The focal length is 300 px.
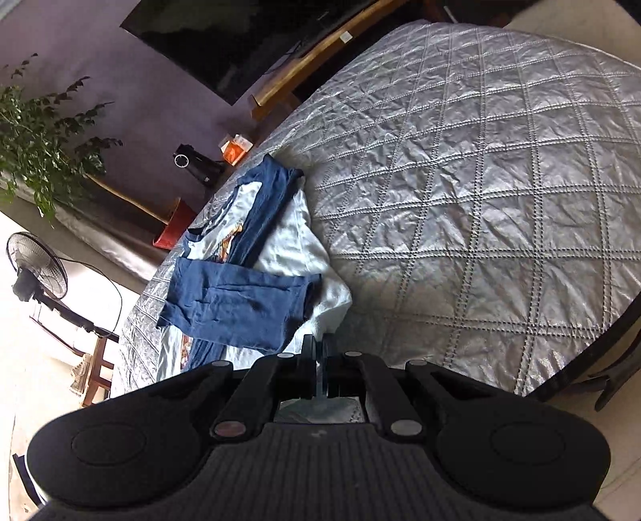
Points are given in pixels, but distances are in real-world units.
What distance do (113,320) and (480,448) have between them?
1.681 metres

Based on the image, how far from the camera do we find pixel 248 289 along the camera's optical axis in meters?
0.354

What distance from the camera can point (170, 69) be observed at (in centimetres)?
104.2

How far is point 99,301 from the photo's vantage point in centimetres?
122.8

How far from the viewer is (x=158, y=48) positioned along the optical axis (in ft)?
2.556

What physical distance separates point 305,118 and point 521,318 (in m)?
0.521

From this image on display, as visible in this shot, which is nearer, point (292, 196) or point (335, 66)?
point (292, 196)

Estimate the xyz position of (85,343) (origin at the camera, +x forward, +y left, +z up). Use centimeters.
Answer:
(138.2, 142.1, -43.1)

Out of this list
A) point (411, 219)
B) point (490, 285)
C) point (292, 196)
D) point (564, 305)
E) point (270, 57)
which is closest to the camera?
point (564, 305)

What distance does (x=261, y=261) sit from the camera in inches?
14.82

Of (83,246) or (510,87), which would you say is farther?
(83,246)

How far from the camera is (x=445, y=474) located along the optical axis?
0.041m

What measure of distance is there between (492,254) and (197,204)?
1.414 m

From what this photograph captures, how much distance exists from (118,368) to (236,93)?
1091mm

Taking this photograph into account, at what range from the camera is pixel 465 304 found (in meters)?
0.178

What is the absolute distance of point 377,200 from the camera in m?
0.283

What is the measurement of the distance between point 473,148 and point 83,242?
1.600 m

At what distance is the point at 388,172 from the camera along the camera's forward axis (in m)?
0.295

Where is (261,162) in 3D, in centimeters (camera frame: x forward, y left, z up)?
(54.5, 11.0, 21.5)

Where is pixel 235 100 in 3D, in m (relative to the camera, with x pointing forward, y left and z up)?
(1.032, 0.335, 0.701)

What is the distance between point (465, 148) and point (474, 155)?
14 millimetres

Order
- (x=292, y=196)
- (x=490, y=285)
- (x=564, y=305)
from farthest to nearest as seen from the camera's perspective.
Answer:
(x=292, y=196)
(x=490, y=285)
(x=564, y=305)

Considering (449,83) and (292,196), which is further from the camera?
(292,196)
